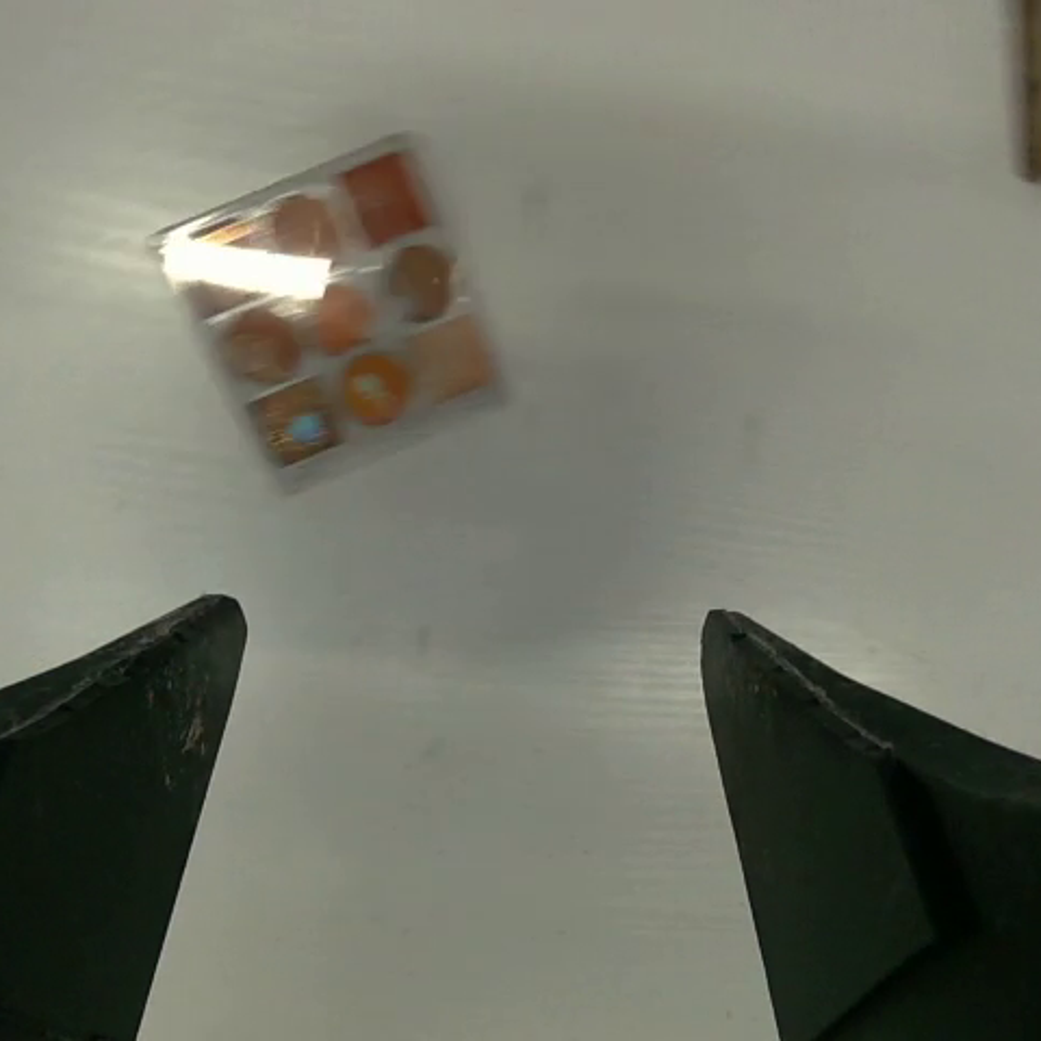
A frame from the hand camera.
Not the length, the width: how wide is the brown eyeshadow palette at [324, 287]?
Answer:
Approx. 6.8 centimetres
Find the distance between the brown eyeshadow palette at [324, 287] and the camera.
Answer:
Approx. 21.4 centimetres
